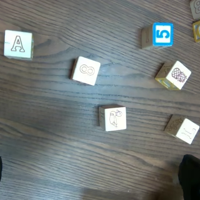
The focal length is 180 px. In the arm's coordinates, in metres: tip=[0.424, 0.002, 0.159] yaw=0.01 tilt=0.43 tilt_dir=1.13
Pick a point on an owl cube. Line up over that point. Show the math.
Owl cube: pixel (113, 118)
Where the gripper would land: (60, 115)
Offset right in the picture ~ 0.068 m
Offset up in the picture ~ -0.001 m
Picture right, in the arm's axes = (cos(yaw), sin(yaw)) = (cos(0.01), sin(0.01)) = (1.000, 0.010)
Picture up, in the arm's axes = (-sin(yaw), cos(yaw)) = (-0.010, 1.000)
Move = offset right * picture right + offset up * picture up = 0.068 * (1.000, 0.010) + (-0.001) * (-0.010, 1.000) = (0.068, 0.000) m
New position = tip + move = (0.424, 0.002) + (0.068, 0.000) = (0.492, 0.002) m
Length of the move = sqrt(0.068**2 + 0.000**2) = 0.068 m
Lined up already (within 0.02 m)? 0.068 >= 0.02, so no
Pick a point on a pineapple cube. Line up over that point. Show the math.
Pineapple cube: pixel (173, 75)
Where the gripper would land: (60, 115)
Offset right in the picture ~ 0.155 m
Offset up in the picture ~ 0.058 m
Picture right, in the arm's axes = (cos(yaw), sin(yaw)) = (cos(0.01), sin(0.01)) = (1.000, 0.010)
Picture up, in the arm's axes = (-sin(yaw), cos(yaw)) = (-0.010, 1.000)
Move = offset right * picture right + offset up * picture up = 0.155 * (1.000, 0.010) + 0.058 * (-0.010, 1.000) = (0.154, 0.060) m
New position = tip + move = (0.424, 0.002) + (0.154, 0.060) = (0.578, 0.062) m
Length of the move = sqrt(0.154**2 + 0.060**2) = 0.165 m
Lined up already (within 0.02 m)? 0.165 >= 0.02, so no
